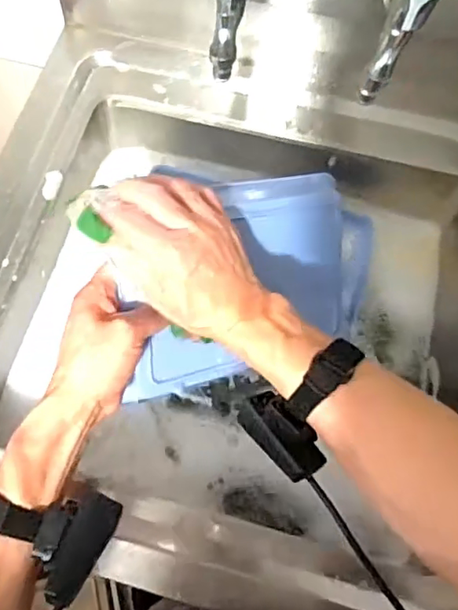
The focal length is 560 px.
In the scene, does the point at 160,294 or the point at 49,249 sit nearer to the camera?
the point at 160,294

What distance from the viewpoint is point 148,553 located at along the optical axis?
1.580 feet

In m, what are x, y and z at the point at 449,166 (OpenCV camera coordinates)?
(0.258, -0.167, 0.675)

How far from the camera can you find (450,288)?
0.68 metres

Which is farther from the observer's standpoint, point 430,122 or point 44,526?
point 430,122

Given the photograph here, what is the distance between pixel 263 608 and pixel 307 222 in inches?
13.65

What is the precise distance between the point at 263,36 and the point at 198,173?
7.12 inches

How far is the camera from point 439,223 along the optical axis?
0.71 metres

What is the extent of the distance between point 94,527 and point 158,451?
221 millimetres

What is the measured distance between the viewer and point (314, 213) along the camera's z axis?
573 millimetres

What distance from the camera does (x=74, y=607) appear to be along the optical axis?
1255 millimetres

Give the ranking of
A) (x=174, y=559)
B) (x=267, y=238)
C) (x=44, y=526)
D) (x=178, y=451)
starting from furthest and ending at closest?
(x=178, y=451)
(x=267, y=238)
(x=174, y=559)
(x=44, y=526)

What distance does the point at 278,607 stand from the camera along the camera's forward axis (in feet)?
1.55

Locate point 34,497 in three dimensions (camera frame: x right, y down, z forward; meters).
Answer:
(-0.137, 0.132, 0.385)

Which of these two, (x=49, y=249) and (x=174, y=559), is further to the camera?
(x=49, y=249)

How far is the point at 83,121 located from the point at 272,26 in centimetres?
24.6

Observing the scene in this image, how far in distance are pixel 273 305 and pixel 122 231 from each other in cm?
13.2

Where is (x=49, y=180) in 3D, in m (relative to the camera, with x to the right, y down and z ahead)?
(-0.202, -0.141, 0.598)

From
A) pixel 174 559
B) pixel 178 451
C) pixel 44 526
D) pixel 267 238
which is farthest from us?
pixel 178 451

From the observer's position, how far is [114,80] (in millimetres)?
665

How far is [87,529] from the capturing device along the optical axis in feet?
1.28

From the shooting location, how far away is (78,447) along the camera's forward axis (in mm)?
418

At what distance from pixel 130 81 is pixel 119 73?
0.061ft
